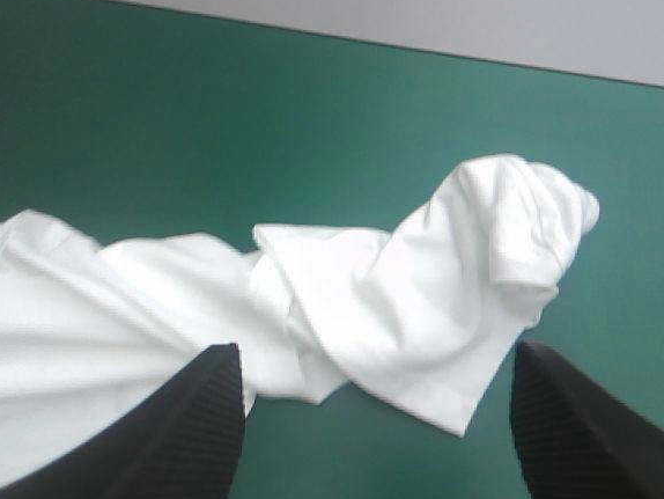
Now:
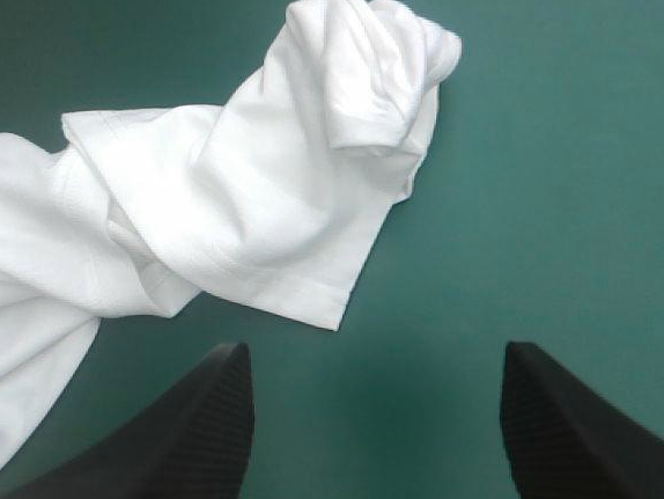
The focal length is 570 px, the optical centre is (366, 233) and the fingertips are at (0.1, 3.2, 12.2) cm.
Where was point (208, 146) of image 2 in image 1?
[376, 265]
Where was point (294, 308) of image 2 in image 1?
[428, 410]
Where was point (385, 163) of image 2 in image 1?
[527, 297]
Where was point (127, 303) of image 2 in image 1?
[286, 386]
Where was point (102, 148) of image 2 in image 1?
[290, 257]
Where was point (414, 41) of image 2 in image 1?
[573, 205]
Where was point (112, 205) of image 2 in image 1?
[293, 304]
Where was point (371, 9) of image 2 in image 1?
[536, 175]
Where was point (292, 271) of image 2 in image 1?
[430, 377]
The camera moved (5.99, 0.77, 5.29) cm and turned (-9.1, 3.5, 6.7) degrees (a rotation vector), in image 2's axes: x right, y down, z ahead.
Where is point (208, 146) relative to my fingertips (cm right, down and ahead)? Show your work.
Match in image 1: (376, 265)
Lens distortion: small
Without the rotation = (376, 265) rotated by (9.1, -3.5, -6.7) degrees = (340, 175)
Parallax in x = 340 - 208 = 132 px
Pixels from centre = 340 - 366 = -26 px
Depth = (focal length * move right - pixels from centre * move ahead) / parallax = (570 * 5.99 - (-26) * 5.29) / 132 = (3414.3 - (-137.54)) / 132 = 3551.84 / 132 = 26.9 cm
Right of the camera = (x - centre x) * depth / focal length = (208 - 366) * 26.9 / 570 = -7.5 cm
Down from the camera = (y - centre y) * depth / focal length = (146 - 233) * 26.9 / 570 = -4.1 cm
Offset = (right, down, depth) - fingertips = (-7.5, -4.1, 26.9) - (0.1, 3.2, 12.2) = (-7.6, -7.3, 14.7) cm
Would closing now pinch that exact spot? no
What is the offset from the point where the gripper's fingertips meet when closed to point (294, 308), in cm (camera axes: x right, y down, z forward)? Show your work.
Match in image 1: (428, 410)
Lens distortion: small
Without the rotation = (428, 410) rotated by (9.1, -3.5, -6.7) degrees = (406, 308)
Parallax in x = 406 - 294 = 112 px
Pixels from centre = 406 - 366 = 40 px
Depth = (focal length * move right - pixels from centre * move ahead) / parallax = (570 * 5.99 - 40 * 5.29) / 112 = (3414.3 - 211.6) / 112 = 3202.7 / 112 = 28.6 cm
Right of the camera = (x - centre x) * depth / focal length = (294 - 366) * 28.6 / 570 = -3.6 cm
Down from the camera = (y - centre y) * depth / focal length = (308 - 233) * 28.6 / 570 = 3.8 cm
Offset = (right, down, depth) - fingertips = (-3.6, 3.8, 28.6) - (0.1, 3.2, 12.2) = (-3.7, 0.6, 16.4) cm
Would closing now pinch that exact spot? no
